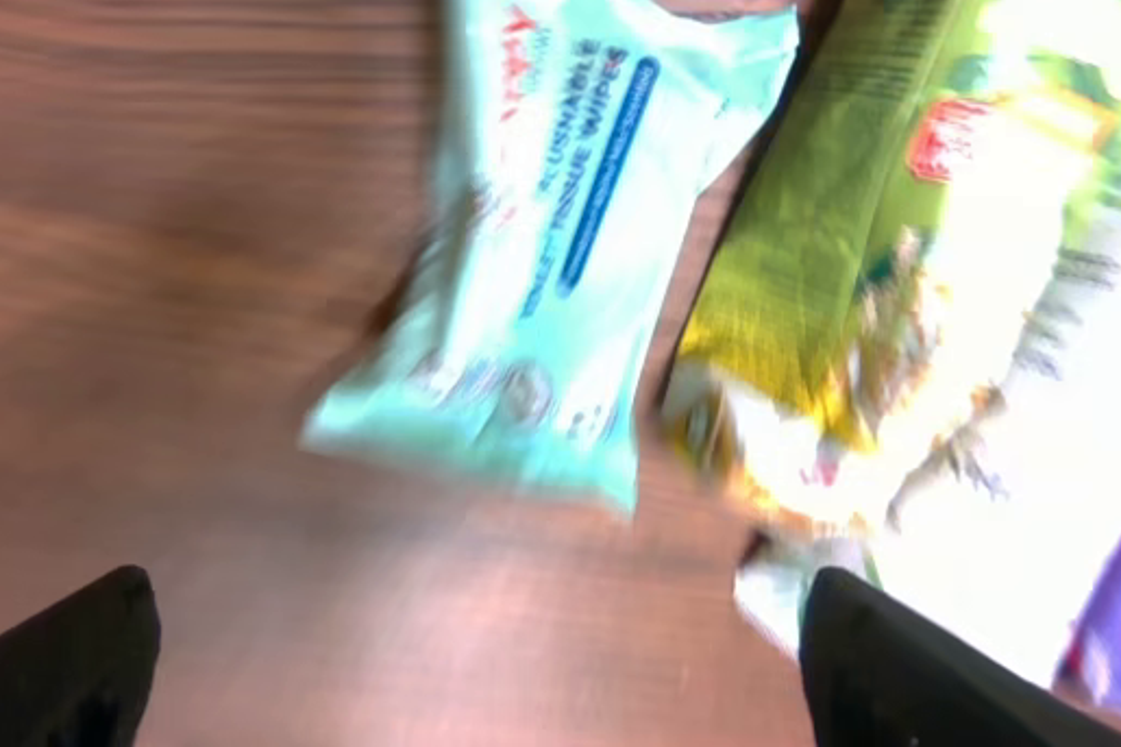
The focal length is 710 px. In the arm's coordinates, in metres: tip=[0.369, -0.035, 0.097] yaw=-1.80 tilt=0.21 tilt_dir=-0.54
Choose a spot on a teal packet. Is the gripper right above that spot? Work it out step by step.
Teal packet: pixel (612, 94)
Spot straight below the gripper: (444, 423)
Error right in the image: about 0.035 m
Error up in the image: about 0.072 m
Image right, in the arm's axes = (cos(yaw), sin(yaw)) = (cos(-1.80), sin(-1.80)) = (-0.227, -0.974)
Image up, in the arm's axes = (-sin(yaw), cos(yaw)) = (0.974, -0.227)
Move = error right * image right + error up * image up = 0.035 * (-0.227, -0.974) + 0.072 * (0.974, -0.227) = (0.062, -0.050) m
Goal = tip + move = (0.369, -0.035) + (0.062, -0.050) = (0.431, -0.085) m
Distance to move = sqrt(0.062^2 + (-0.050)^2) = 0.080 m
Lined up (within 0.02 m)? 0.080 >= 0.02, so no
